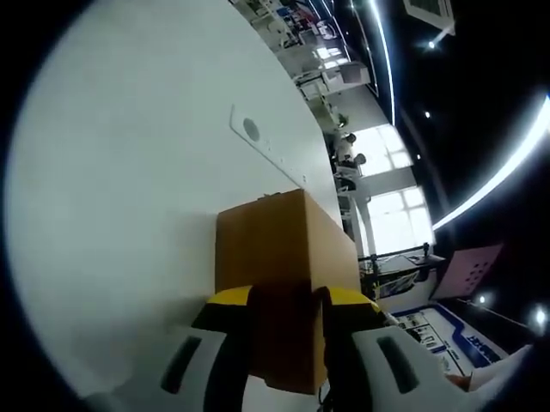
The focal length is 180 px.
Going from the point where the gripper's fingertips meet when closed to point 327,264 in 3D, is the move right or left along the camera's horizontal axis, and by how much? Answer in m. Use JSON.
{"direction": "right", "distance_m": 0.035}

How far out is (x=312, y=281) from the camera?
0.331 feet

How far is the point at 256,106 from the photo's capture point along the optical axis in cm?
29.4

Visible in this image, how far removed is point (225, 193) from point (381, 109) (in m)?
6.647

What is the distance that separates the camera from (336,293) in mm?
95

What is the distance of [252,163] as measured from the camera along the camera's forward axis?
24.4 cm

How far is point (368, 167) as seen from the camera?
4858 millimetres

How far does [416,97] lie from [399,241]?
3.865 meters

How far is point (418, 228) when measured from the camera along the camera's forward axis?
12.882ft

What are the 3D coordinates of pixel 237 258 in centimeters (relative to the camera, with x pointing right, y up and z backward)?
(-3.7, -3.8, -13.3)

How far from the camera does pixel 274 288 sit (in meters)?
0.107

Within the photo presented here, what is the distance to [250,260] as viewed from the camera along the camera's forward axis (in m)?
0.124

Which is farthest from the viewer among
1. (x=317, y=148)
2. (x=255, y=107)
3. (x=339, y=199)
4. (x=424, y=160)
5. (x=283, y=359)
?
(x=424, y=160)

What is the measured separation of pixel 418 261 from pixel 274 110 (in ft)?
5.793

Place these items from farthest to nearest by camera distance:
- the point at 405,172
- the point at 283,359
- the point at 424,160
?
the point at 405,172, the point at 424,160, the point at 283,359

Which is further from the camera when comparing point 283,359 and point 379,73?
point 379,73

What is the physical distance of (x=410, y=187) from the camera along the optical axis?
425.4 centimetres

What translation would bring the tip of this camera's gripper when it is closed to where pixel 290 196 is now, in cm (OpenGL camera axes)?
(0.6, 5.9, 0.0)

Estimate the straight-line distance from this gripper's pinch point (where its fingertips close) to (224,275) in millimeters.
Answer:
49

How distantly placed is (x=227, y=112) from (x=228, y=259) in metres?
0.189

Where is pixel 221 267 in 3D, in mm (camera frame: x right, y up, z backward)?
(-54, -49, -140)

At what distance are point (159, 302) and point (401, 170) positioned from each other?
5.702 meters

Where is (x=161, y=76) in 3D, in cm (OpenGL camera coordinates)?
(-12.8, 13.7, -11.5)

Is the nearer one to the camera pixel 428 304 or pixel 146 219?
pixel 146 219

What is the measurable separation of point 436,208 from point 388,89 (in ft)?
12.104

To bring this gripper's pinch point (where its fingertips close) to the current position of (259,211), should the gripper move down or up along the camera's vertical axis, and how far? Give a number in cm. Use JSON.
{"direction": "up", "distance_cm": 4.9}
